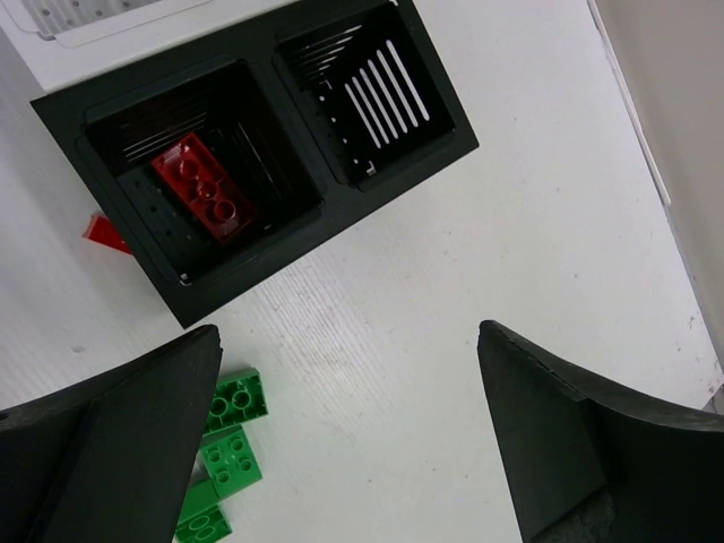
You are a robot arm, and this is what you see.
To be in the horizontal centre of the wrist-camera image, the red brick at pixel column 204, row 187 would need to be nudged to the right.
To line up with the black bin at pixel column 225, row 282, the gripper should sidestep left.
In image terms, the vertical direction the red brick at pixel column 204, row 187 must move to reach the black bin at pixel column 225, row 282 is down.
